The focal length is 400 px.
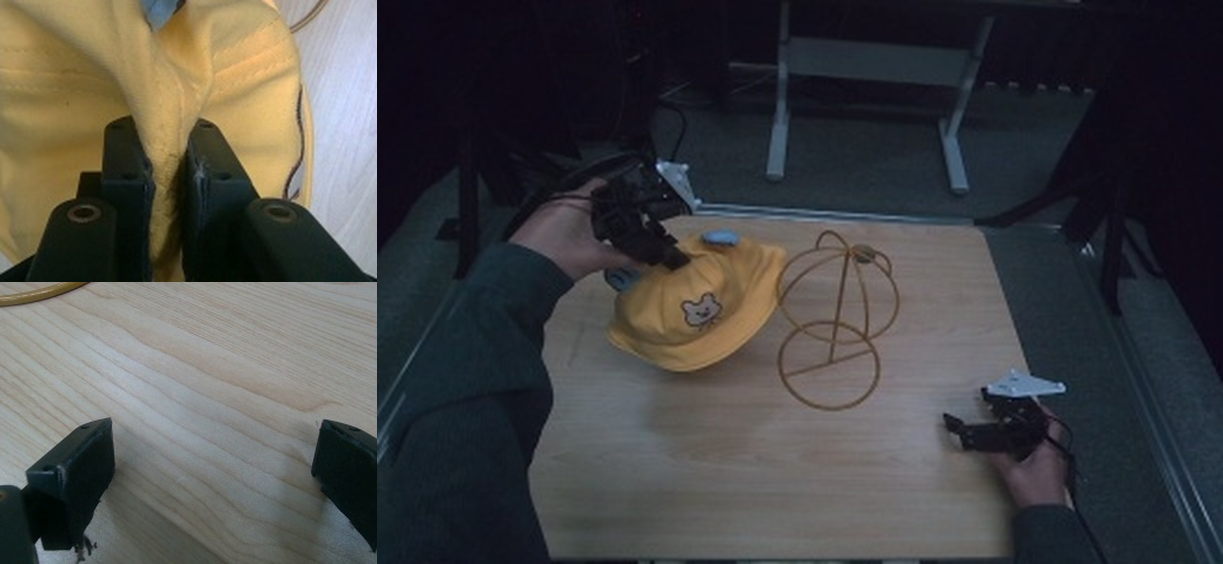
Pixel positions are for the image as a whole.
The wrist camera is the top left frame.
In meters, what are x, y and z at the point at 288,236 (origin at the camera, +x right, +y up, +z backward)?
(0.016, -0.016, -0.071)

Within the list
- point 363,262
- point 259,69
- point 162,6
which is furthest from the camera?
point 363,262

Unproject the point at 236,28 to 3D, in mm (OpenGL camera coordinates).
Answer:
(14, 35, -128)

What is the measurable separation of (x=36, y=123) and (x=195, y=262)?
7.7 centimetres

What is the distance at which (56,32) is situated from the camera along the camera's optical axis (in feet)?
0.353

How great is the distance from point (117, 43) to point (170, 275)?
2.23 inches

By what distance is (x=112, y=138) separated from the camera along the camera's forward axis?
96mm

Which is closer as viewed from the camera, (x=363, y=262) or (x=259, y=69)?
(x=259, y=69)

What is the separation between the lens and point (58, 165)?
138 millimetres

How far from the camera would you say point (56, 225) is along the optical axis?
0.068 m

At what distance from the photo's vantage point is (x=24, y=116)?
131mm

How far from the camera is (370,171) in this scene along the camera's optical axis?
0.356 meters

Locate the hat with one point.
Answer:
(99, 73)

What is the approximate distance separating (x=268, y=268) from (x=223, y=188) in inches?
0.75

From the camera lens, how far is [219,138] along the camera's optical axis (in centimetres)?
10.0

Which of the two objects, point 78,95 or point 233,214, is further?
point 78,95

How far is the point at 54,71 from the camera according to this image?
0.124 meters
